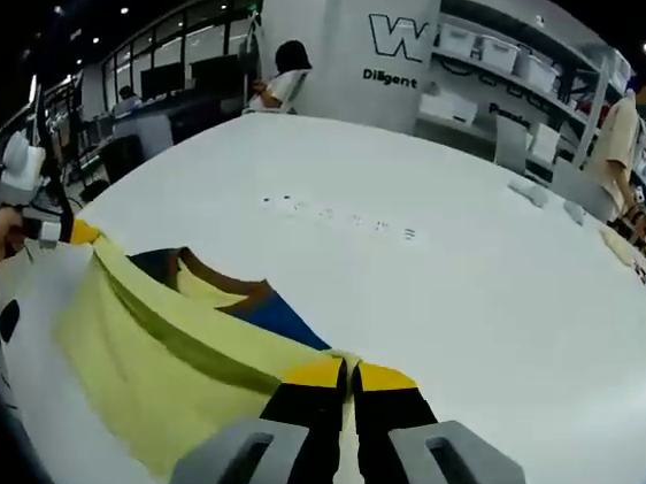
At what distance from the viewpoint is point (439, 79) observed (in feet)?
5.706

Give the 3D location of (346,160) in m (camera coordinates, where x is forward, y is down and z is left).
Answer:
(0.530, -0.186, -0.051)

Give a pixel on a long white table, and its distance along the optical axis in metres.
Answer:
[459, 284], 0.269 metres

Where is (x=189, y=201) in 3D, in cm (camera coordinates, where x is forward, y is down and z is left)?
(38.0, -7.2, 23.8)

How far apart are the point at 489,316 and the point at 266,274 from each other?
269 mm

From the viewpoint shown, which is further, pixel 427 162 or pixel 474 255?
pixel 427 162

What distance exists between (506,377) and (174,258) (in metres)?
0.402

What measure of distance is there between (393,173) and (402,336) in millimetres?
379

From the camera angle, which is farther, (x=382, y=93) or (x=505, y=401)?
(x=382, y=93)

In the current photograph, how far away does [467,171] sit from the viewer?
1.868 ft

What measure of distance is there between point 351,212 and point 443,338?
0.750ft

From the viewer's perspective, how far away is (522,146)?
123.6 cm

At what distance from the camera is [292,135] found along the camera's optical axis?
66.4cm

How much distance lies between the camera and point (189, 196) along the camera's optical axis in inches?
15.54

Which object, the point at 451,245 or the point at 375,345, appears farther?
the point at 451,245

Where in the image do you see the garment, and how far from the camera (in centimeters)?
(160,366), 16.8 centimeters

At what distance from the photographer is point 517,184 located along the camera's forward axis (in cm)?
56.7

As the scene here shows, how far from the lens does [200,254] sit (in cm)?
28.7

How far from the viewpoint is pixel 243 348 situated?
135mm
